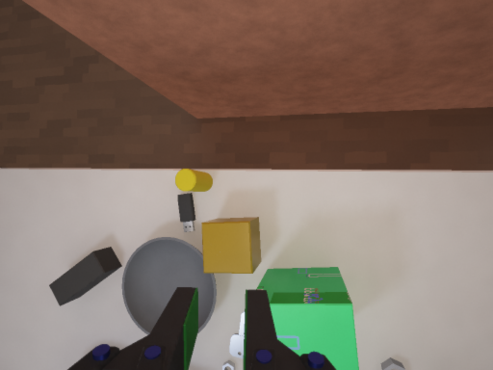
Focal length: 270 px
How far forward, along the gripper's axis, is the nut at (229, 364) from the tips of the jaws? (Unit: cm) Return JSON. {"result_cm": 14.9}
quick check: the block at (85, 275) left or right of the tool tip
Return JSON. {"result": "left"}
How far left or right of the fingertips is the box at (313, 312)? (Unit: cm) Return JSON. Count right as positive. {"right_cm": 5.8}
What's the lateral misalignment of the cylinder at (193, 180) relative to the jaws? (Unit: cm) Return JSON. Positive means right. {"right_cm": -4.4}
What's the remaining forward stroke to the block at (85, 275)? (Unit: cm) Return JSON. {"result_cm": 18.2}
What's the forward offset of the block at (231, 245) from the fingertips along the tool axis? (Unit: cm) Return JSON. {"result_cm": 13.8}
